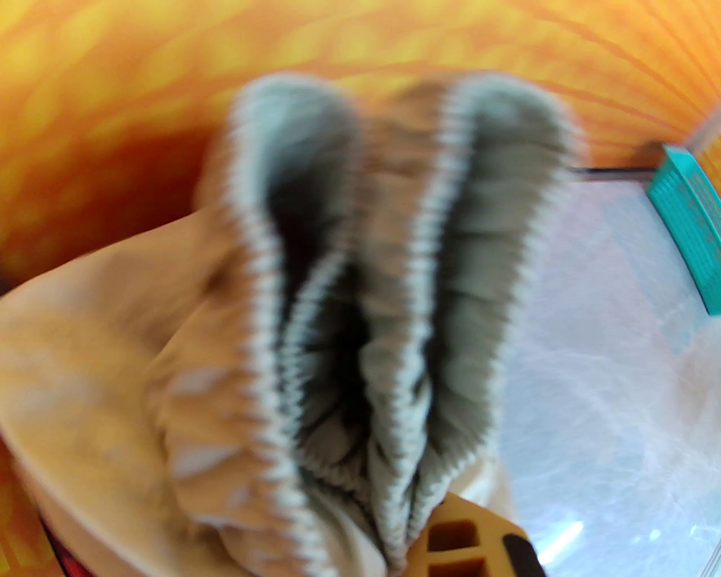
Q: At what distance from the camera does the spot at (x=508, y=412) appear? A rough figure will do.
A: approx. 29 centimeters
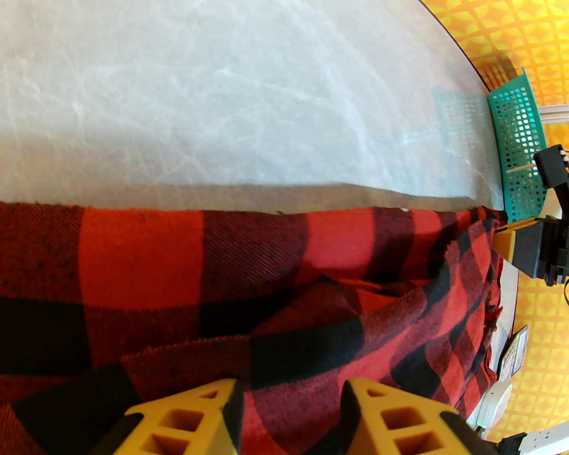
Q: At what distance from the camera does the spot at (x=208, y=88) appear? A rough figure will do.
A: approx. 10 centimeters
